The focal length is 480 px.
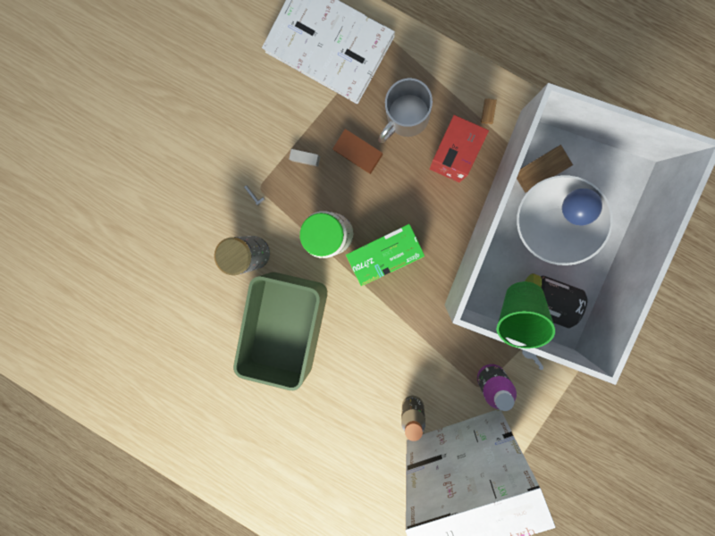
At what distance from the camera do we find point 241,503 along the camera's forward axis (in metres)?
0.991

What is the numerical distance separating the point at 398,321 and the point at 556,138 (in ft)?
1.441

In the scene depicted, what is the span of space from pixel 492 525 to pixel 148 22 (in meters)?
1.044

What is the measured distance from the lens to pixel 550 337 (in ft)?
2.327

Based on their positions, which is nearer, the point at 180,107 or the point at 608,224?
the point at 608,224

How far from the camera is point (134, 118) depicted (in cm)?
94.5

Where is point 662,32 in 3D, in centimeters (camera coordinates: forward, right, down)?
(166.9, 105.8, -81.6)

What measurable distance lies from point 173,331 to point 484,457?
2.084 feet

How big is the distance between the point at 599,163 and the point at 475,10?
1137 mm

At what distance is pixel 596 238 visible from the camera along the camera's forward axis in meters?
0.749

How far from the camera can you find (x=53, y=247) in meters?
0.986

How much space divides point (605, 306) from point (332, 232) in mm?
490

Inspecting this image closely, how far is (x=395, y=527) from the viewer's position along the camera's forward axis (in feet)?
3.155

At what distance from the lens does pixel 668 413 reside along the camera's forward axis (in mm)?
1776

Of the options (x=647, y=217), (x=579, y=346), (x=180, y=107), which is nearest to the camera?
(x=647, y=217)

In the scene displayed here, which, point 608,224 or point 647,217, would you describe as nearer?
point 608,224

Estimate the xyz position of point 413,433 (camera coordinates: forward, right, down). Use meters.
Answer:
(0.817, 0.095, 0.281)

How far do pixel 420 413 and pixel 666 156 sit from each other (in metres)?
0.602

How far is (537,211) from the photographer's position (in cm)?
78.9

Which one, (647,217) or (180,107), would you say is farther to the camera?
(180,107)

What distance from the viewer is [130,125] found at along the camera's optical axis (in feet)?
3.108

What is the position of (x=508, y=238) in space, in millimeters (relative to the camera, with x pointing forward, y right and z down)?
(887, 279, -55)

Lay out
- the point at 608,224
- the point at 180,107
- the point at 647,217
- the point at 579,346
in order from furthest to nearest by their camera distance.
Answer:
the point at 180,107
the point at 579,346
the point at 647,217
the point at 608,224
